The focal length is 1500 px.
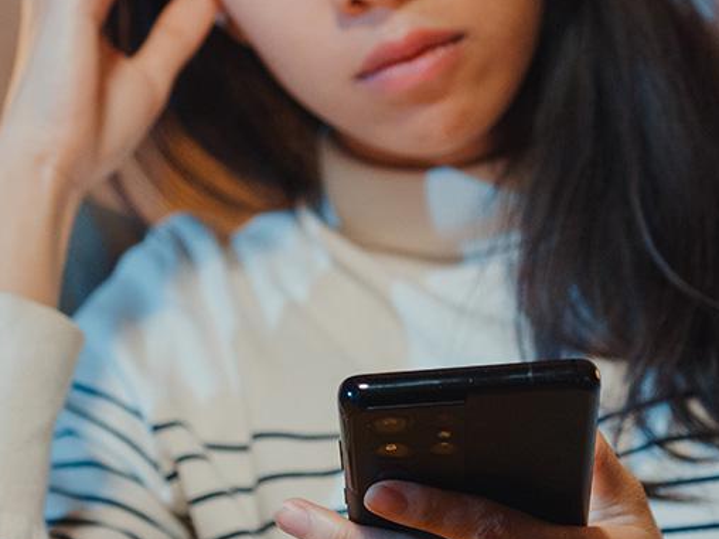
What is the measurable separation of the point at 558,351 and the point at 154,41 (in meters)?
0.37

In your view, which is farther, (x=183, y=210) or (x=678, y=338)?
(x=183, y=210)

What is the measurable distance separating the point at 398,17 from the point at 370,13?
2 centimetres

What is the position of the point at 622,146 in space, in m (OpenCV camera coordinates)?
(0.17, -0.08, 1.00)

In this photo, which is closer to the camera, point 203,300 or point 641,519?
point 641,519

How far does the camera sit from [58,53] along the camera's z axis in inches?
39.3

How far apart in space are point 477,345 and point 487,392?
0.42 meters

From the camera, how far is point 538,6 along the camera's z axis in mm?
1001

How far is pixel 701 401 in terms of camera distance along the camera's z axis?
0.87 metres

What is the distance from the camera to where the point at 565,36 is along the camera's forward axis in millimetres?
1034

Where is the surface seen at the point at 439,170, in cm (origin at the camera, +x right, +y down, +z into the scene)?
(5, -7, 101)

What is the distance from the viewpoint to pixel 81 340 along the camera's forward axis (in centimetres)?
91

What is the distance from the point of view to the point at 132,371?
96 centimetres

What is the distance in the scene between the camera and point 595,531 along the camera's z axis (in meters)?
0.59

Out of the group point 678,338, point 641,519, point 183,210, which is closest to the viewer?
point 641,519

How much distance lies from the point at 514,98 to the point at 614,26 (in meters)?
0.08

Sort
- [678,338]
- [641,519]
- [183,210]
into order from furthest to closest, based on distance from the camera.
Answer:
[183,210]
[678,338]
[641,519]

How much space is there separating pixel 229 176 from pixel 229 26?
0.11 meters

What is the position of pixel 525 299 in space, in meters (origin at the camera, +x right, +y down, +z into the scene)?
(0.10, 0.02, 0.94)

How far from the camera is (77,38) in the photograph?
1.00 meters

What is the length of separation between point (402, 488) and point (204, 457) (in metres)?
0.41

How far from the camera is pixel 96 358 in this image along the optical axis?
99 cm

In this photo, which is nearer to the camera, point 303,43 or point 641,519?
point 641,519
